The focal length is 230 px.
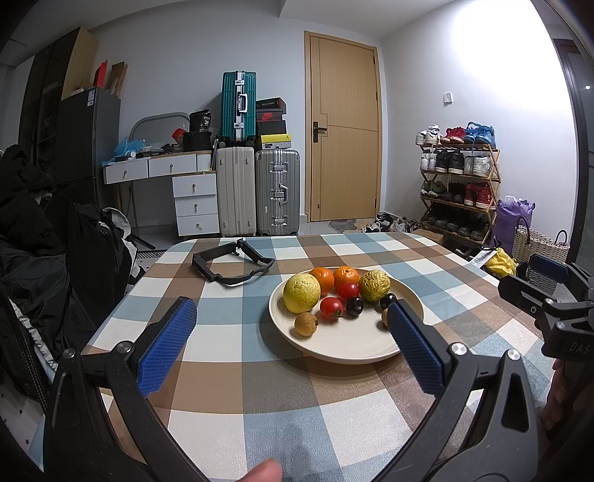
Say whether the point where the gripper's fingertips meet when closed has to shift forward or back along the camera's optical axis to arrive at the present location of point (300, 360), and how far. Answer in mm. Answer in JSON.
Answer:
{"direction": "forward", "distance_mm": 77}

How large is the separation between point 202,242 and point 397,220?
1962 mm

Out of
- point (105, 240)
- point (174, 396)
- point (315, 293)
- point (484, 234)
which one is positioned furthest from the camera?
point (484, 234)

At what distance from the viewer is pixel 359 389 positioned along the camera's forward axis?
0.546 ft

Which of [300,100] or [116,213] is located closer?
[116,213]

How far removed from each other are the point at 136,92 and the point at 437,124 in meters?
2.900

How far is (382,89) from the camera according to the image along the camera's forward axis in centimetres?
218.5

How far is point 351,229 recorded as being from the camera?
7.111 feet

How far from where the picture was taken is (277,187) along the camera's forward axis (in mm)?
1715

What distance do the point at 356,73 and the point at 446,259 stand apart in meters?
2.511

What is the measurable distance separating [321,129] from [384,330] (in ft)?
7.469

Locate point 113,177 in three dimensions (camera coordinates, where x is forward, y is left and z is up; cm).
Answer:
(133.3, 137.8, 42.5)

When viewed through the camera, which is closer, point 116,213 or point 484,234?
point 116,213

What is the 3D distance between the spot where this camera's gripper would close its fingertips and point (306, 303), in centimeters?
14.6

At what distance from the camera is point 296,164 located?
1.717 m

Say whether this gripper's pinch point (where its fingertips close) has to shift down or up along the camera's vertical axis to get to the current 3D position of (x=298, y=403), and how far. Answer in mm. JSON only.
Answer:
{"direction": "down", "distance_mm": 113}

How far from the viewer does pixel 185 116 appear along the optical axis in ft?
5.722

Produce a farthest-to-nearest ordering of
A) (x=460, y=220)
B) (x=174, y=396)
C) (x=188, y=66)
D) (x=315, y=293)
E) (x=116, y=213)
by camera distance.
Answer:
(x=188, y=66) → (x=460, y=220) → (x=116, y=213) → (x=315, y=293) → (x=174, y=396)

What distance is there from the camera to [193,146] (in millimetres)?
1549

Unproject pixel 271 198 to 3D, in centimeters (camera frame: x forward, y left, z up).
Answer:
(173.3, 14.7, 25.9)

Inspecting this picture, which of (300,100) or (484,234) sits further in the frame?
(300,100)

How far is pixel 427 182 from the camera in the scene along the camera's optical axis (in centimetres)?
159.9

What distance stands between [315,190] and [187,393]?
2.307 metres

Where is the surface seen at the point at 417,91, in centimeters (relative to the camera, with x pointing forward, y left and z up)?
(172.5, -128.1, 143.4)

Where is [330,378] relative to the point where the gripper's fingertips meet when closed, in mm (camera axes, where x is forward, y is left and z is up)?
(53, -38, -105)

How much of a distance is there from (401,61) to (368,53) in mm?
456

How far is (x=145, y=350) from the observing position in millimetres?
61
